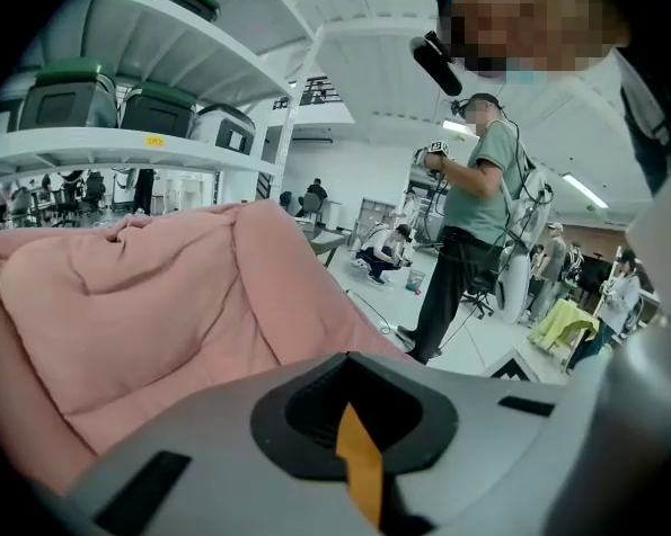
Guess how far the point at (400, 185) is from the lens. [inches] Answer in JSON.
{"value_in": 142.4}
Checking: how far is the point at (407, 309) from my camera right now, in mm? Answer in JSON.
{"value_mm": 1817}
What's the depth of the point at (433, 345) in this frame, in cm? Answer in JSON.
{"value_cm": 92.3}
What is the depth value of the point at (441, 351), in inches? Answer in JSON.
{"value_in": 47.3}
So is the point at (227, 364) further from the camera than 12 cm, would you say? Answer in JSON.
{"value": true}
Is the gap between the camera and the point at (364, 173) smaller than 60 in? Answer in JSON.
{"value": false}
